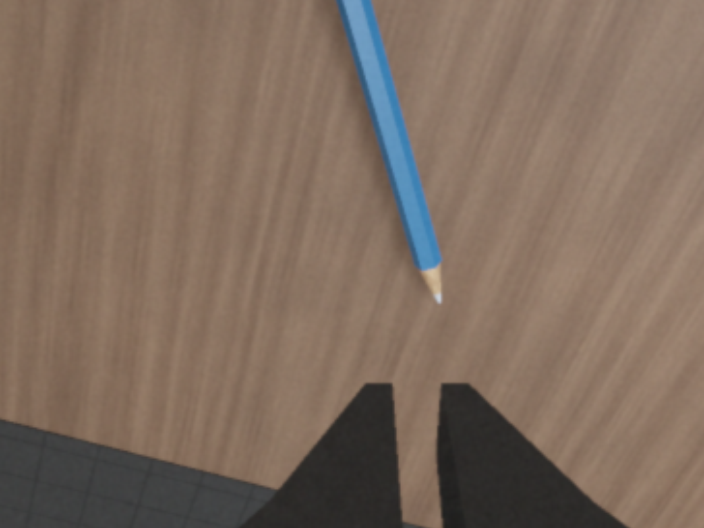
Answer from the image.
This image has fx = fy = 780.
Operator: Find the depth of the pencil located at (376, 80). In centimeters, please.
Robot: 17 cm
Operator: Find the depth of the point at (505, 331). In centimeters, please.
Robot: 22 cm
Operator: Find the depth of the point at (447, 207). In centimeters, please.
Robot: 19 cm
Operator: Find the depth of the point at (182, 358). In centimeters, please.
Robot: 22 cm
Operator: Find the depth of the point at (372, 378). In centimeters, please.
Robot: 23 cm
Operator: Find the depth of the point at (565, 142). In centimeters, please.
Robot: 18 cm
